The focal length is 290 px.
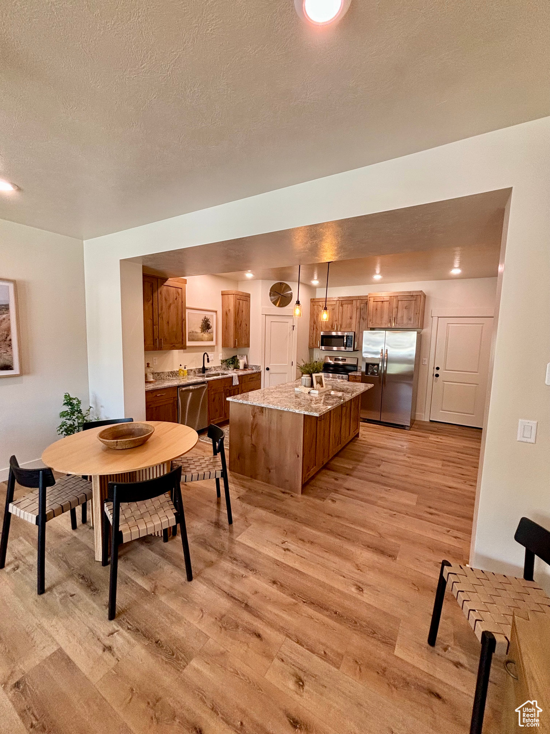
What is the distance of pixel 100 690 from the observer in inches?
51.2

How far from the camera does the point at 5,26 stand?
1.06m

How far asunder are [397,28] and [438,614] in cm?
256

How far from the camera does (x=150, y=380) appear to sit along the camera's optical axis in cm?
435

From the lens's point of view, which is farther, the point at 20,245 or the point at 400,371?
the point at 400,371

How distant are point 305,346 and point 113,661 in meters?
5.90

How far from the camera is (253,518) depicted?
254 centimetres

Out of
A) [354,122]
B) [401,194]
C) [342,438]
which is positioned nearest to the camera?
[354,122]

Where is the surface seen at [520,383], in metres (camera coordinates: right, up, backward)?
(1.35, -0.09, -1.57)

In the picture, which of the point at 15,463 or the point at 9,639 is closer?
the point at 9,639

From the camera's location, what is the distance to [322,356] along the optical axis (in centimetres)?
691

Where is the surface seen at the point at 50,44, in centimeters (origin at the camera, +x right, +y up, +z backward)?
(-89, 127, -113)

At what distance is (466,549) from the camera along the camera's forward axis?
2.24 m

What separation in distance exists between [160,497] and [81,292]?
9.48ft

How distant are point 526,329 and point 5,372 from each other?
14.5 ft

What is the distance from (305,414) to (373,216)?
177 centimetres

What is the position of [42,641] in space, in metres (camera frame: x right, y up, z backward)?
(-1.23, -1.45, -1.51)

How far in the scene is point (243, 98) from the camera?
4.41 feet

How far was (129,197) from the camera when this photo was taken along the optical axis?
2.38m

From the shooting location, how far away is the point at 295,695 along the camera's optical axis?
1296mm

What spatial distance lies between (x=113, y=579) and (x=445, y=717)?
1.72m

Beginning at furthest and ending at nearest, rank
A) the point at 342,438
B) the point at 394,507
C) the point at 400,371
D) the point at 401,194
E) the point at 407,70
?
the point at 400,371, the point at 342,438, the point at 394,507, the point at 401,194, the point at 407,70

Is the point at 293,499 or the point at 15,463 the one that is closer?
the point at 15,463
